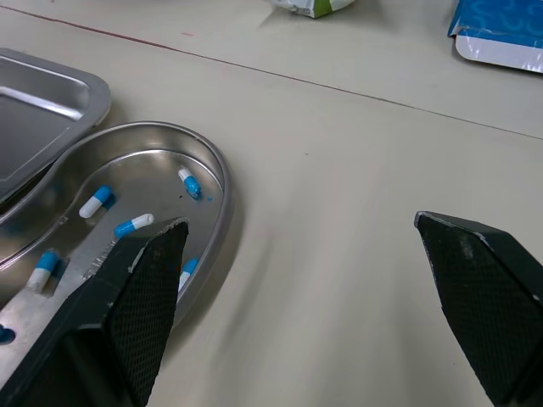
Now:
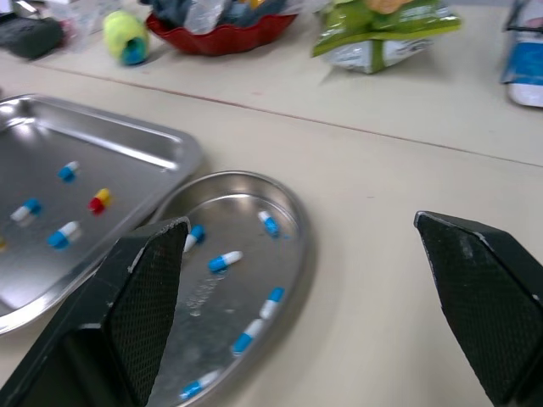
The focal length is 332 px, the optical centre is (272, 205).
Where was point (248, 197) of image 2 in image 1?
[166, 153]
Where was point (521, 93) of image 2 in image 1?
[466, 47]
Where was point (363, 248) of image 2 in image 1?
[295, 210]
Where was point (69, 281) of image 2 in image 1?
out of view
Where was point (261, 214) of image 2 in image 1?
[182, 173]
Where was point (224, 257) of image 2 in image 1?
[134, 221]
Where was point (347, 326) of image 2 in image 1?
[272, 299]
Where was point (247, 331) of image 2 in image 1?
hidden
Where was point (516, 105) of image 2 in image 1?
[462, 60]
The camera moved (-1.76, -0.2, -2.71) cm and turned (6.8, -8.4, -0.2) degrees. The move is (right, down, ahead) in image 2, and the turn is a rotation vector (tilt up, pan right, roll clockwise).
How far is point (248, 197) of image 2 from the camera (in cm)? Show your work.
In image 1: (166, 153)
Lens distortion: small
Corrected for the turn = (166, 153) rotated by (-6.8, 8.4, 0.2) degrees = (219, 194)
Disparity in x = 219 − 248 = -29 px
Pixels from centre = 219 − 272 = -53 px
Depth = (focal length × move right − pixels from centre × move ahead) ÷ disparity = (332 × (-1.76) − (-53) × (-2.71)) ÷ (-29) = (-584.32 − 143.63) ÷ (-29) = -727.95 ÷ (-29) = 25.1 cm
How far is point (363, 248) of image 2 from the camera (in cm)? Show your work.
In image 1: (295, 210)
Lens distortion: small
Corrected for the turn = (295, 210) rotated by (-6.8, 8.4, 0.2) degrees = (345, 250)
Disparity in x = 345 − 363 = -18 px
Pixels from centre = 345 − 272 = 73 px
Depth = (focal length × move right − pixels from centre × move ahead) ÷ disparity = (332 × (-1.76) − 73 × (-2.71)) ÷ (-18) = (-584.32 − (-197.83)) ÷ (-18) = -386.49 ÷ (-18) = 21.5 cm
